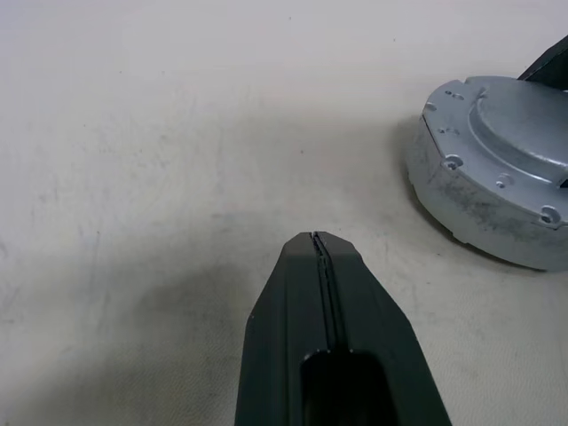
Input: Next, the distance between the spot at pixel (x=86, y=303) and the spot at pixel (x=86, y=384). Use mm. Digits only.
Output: 25
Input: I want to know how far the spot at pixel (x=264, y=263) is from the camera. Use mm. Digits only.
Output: 122
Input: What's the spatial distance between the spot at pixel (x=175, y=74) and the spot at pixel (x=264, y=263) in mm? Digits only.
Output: 139
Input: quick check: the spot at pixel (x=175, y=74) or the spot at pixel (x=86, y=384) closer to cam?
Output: spot at pixel (x=86, y=384)
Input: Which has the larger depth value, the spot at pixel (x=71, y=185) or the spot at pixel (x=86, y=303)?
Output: spot at pixel (x=71, y=185)
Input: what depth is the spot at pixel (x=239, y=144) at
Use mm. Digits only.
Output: 165
